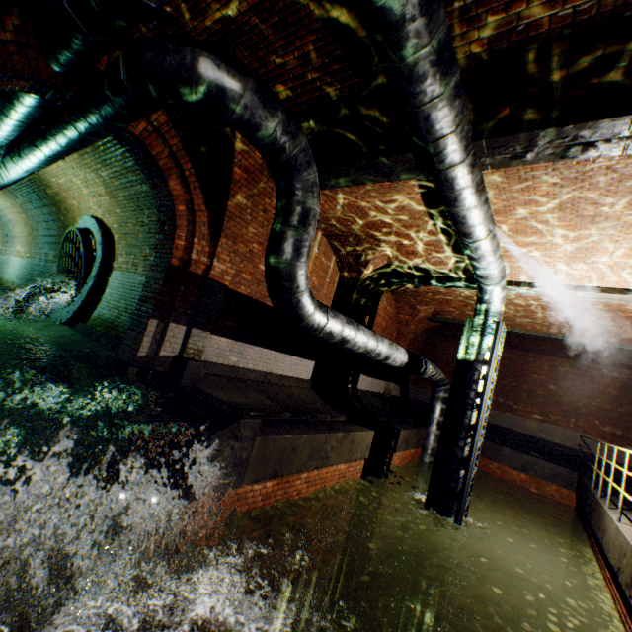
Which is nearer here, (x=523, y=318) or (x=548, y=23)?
(x=548, y=23)

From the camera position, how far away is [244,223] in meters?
6.24

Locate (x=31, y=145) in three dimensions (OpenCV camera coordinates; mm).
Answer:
(-5501, -3289, 6102)

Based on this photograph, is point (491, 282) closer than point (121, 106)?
No

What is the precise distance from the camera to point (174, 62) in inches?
126

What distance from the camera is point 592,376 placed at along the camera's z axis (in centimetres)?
1382

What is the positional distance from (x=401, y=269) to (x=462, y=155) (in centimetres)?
544

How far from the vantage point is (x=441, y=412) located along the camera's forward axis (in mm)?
11945

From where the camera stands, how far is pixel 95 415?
4.17 metres

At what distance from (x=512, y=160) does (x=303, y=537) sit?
286 inches

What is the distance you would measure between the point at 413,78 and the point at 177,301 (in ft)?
16.0

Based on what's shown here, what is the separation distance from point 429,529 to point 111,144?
1101 centimetres

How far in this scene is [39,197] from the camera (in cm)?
1201

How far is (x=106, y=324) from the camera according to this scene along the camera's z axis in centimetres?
819

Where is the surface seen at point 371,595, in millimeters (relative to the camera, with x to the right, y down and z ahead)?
(1557, 7814, 8820)

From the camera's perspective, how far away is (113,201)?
28.2 ft

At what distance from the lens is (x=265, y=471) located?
16.4 ft

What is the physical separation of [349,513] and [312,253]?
265 inches

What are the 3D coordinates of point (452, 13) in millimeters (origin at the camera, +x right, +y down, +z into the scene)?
(1239, -2742, 2863)

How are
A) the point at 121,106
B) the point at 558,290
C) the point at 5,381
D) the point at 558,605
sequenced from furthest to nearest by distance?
the point at 558,605 > the point at 558,290 > the point at 5,381 > the point at 121,106

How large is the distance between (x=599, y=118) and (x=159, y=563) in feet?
22.2

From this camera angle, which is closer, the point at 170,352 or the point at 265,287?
the point at 170,352

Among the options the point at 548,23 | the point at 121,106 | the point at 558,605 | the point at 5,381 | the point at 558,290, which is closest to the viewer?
the point at 548,23
